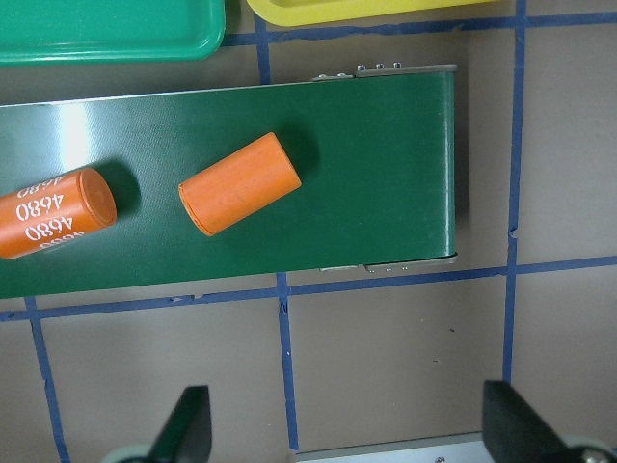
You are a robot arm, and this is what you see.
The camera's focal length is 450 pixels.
how far do I still have to push forward to be even with the orange cylinder at <59, 209>
around 6.8in

How do I reposition the tool tip sideways and up or down so it's aimed at the orange cylinder at <59, 209>?
left 7.7in; up 2.2in

